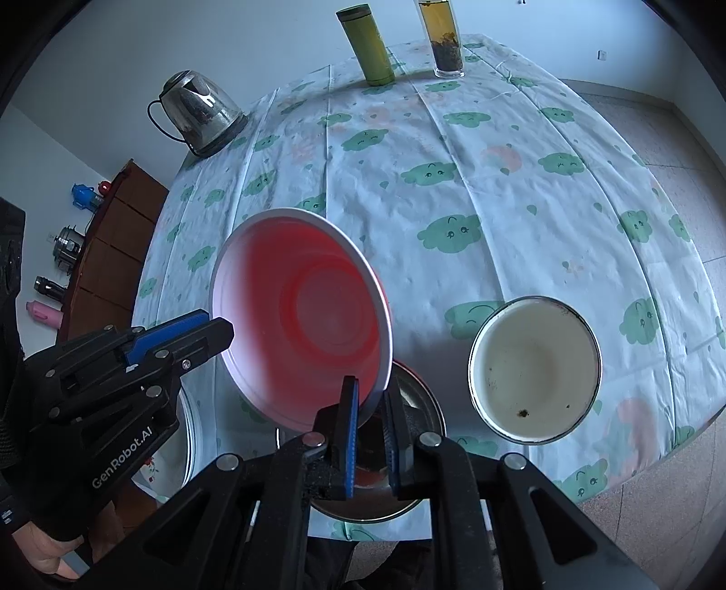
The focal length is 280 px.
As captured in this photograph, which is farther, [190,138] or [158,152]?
[158,152]

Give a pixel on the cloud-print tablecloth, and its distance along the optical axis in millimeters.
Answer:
[499, 149], 282 millimeters

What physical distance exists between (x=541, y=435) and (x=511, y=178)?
0.268 m

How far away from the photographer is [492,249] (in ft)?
0.811

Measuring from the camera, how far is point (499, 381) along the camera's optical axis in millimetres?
211

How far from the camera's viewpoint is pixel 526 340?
20.9 centimetres

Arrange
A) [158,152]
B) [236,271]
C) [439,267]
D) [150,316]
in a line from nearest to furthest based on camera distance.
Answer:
1. [236,271]
2. [439,267]
3. [150,316]
4. [158,152]

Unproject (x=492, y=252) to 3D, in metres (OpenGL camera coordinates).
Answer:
(0.122, 0.058, -0.246)

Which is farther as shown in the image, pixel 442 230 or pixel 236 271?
pixel 442 230

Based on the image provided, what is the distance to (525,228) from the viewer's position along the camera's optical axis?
9.52 inches

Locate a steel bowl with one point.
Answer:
[424,405]

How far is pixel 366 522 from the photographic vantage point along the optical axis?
0.497 feet

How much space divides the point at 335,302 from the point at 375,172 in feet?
0.781

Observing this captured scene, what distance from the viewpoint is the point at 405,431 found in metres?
0.082

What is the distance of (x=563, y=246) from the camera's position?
0.731 feet

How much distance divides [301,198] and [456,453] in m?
0.363

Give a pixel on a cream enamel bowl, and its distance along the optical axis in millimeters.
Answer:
(535, 372), 202 millimeters

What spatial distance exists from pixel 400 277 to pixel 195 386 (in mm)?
298

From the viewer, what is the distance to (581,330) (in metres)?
0.160

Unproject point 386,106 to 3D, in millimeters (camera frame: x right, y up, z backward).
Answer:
(35, 347, -376)
